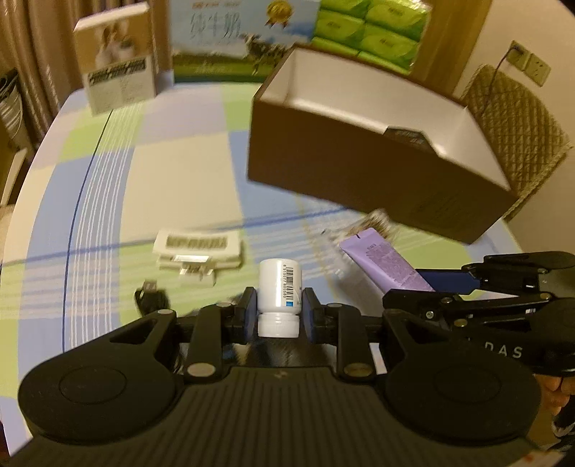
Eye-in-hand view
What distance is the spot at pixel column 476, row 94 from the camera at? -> 0.650 metres
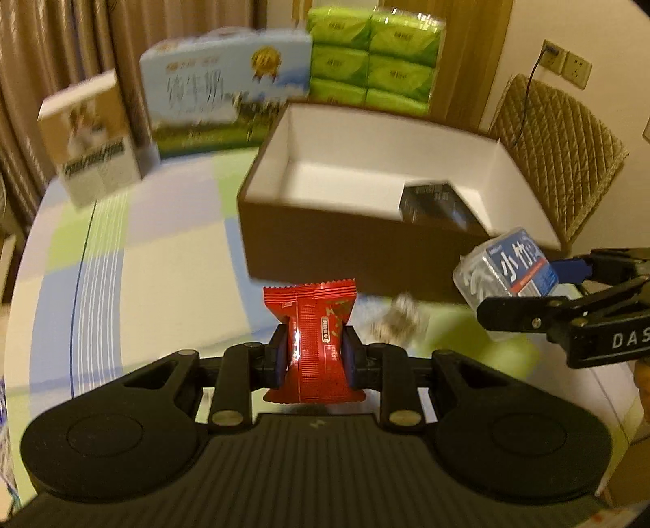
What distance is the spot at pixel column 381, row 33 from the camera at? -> 0.434 metres
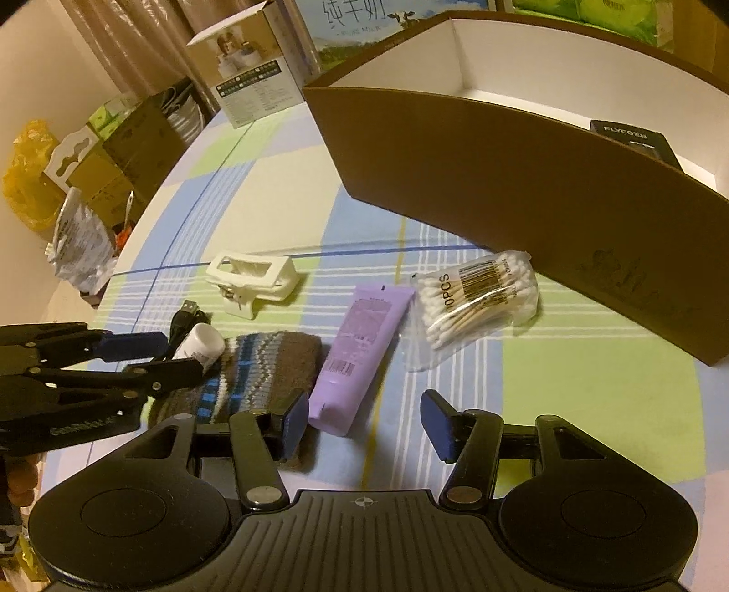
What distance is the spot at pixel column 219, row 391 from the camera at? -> 0.221 metres
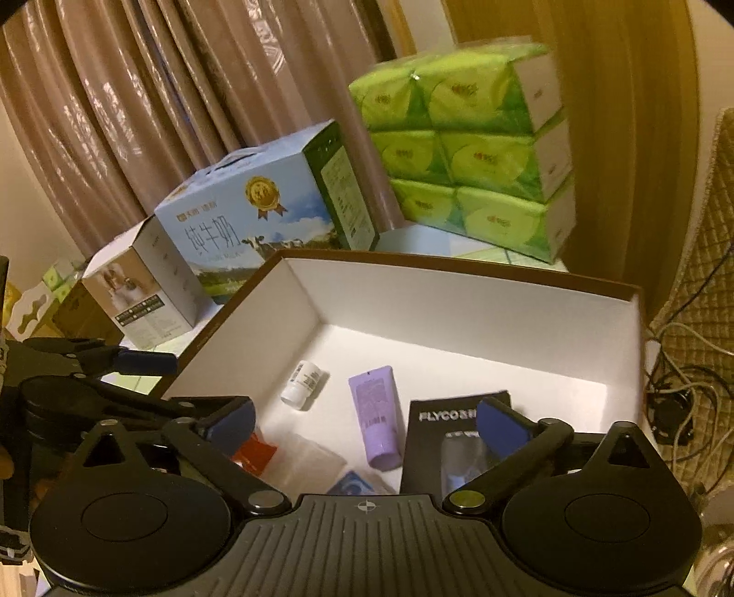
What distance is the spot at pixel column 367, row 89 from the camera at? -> 0.378 metres
